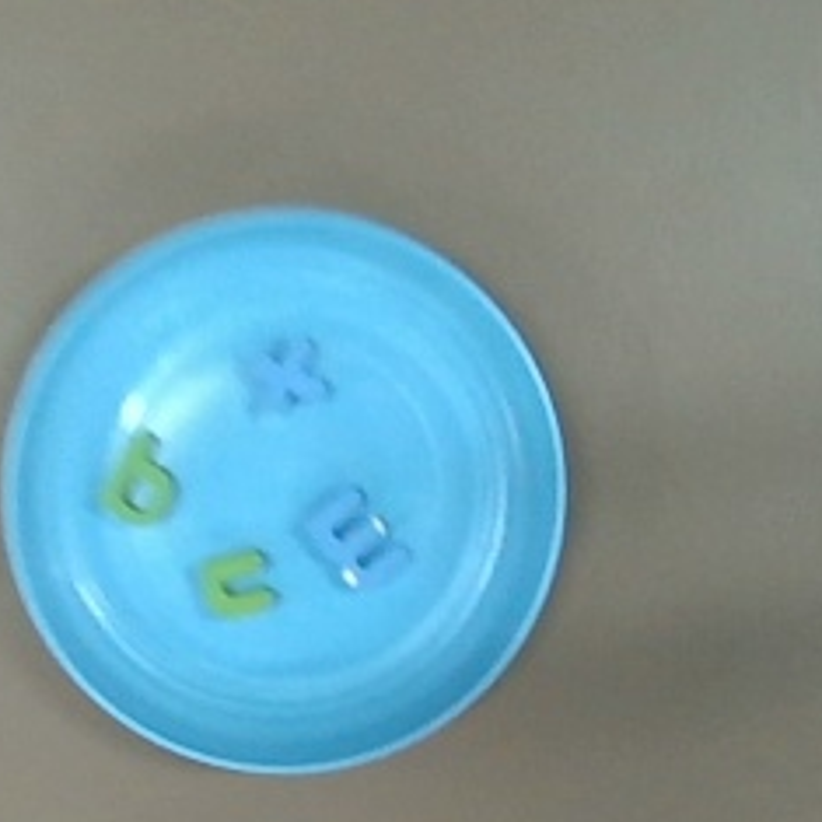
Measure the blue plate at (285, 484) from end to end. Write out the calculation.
Physical size: about 20.1 cm
Endpoints: (1, 491), (564, 491)
Apparent size = 564 - 1 = 563 px
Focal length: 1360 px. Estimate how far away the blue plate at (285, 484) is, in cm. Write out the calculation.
Distance = focal length * physical size / apparent size = 1360 * 20.1 / 563 = 48.6 cm
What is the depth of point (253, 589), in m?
0.507
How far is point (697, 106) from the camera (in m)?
0.491
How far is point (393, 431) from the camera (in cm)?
50.0
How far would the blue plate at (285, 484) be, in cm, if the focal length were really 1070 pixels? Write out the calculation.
Distance = focal length * physical size / apparent size = 1070 * 20.1 / 563 = 38.2 cm
